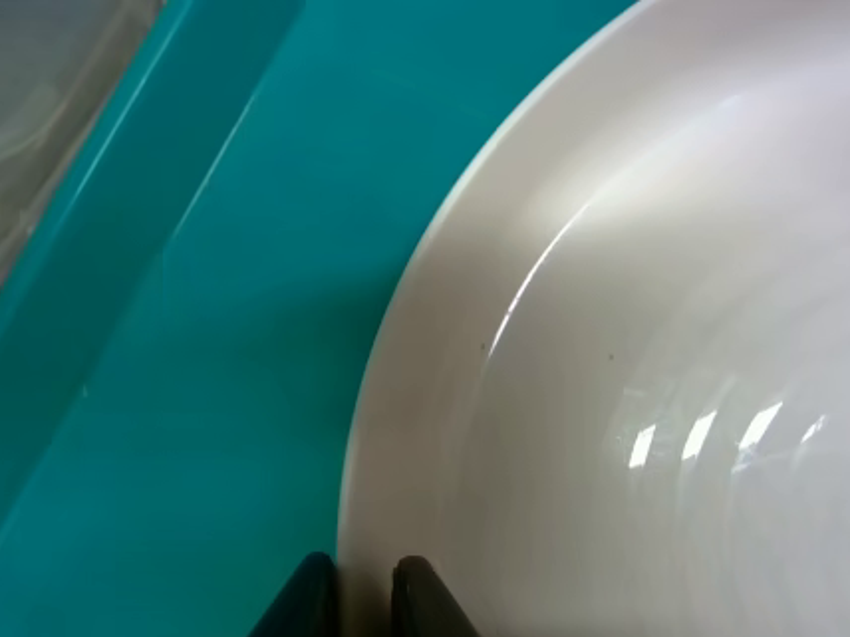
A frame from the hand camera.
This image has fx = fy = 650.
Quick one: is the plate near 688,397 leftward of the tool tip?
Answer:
no
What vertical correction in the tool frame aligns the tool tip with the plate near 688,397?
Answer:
up by 26 millimeters
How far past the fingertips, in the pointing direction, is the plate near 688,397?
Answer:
12 millimeters
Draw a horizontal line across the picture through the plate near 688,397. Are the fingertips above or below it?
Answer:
below
